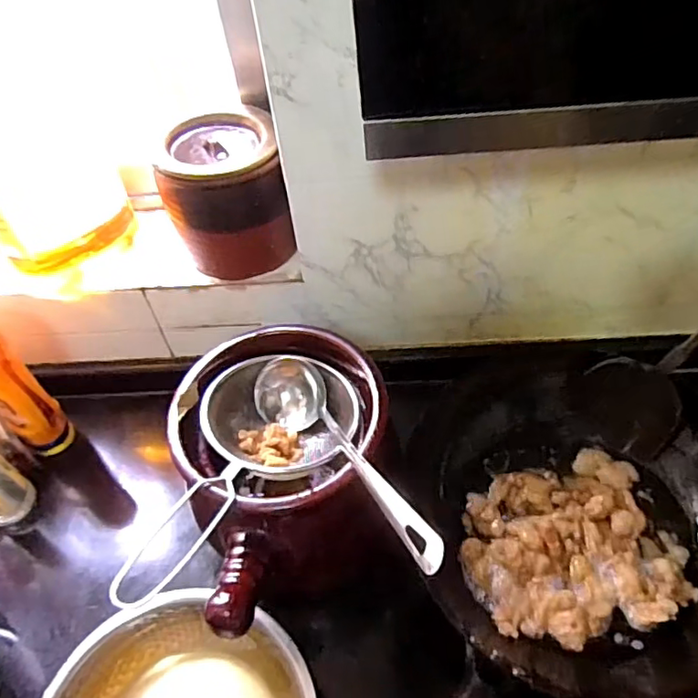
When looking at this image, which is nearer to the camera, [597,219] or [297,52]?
[297,52]

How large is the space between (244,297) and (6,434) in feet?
1.06

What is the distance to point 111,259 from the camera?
0.69 meters

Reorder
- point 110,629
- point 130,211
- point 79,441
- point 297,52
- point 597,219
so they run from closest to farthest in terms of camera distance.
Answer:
1. point 297,52
2. point 110,629
3. point 597,219
4. point 130,211
5. point 79,441

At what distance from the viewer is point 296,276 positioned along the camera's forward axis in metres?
0.67

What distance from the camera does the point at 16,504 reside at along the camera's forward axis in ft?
2.32

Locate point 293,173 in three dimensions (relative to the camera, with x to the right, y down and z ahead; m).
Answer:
(-0.052, -0.167, 0.558)

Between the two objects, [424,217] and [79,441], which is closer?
[424,217]

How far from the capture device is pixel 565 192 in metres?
0.58

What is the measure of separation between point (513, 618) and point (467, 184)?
402 millimetres

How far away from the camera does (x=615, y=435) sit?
24.43 inches

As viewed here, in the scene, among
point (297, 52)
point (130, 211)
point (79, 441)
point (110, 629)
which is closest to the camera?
point (297, 52)

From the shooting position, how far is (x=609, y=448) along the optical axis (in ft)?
2.03

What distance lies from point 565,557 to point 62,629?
1.695 feet

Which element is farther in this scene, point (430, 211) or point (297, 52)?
point (430, 211)

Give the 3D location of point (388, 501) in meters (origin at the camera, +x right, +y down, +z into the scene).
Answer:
(0.027, 0.102, 0.396)

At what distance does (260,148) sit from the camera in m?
0.62

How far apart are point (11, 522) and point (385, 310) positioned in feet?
1.68

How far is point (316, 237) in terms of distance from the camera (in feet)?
2.04

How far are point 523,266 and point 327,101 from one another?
29.0 centimetres

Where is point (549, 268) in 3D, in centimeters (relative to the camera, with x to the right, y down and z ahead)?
(22.7, -9.2, 66.7)

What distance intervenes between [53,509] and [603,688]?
647 millimetres

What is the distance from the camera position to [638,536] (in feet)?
1.84
